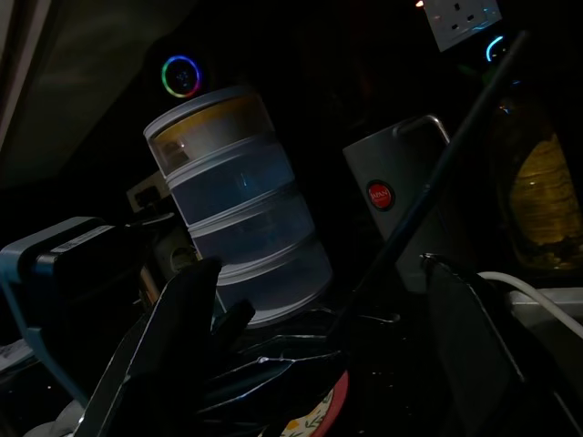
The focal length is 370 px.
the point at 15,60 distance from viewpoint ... 65 cm
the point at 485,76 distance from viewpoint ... 47 cm
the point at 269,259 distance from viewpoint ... 65 cm
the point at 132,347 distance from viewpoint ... 7 cm
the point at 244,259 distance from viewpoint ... 65 cm
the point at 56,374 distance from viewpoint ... 17 cm
